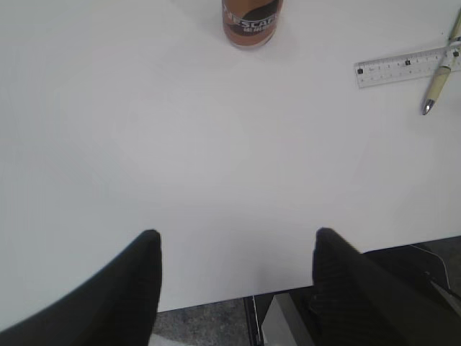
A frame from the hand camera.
Question: By how much should the gripper move forward to bring its tips level with the coffee bottle, in mm?
Answer: 246

Question: gripper pushed 200mm where it points... still short of the ruler? (yes/no)
Answer: yes

Question: Compared with the jaws, is the coffee bottle on the left or the right?
Answer: right

Question: Checking alignment with the ruler: does the arm go left or right?
Answer: right

Question: In this camera frame, is the ruler above or below where the gripper is pointing, i.e. should it move up or down?
Answer: up

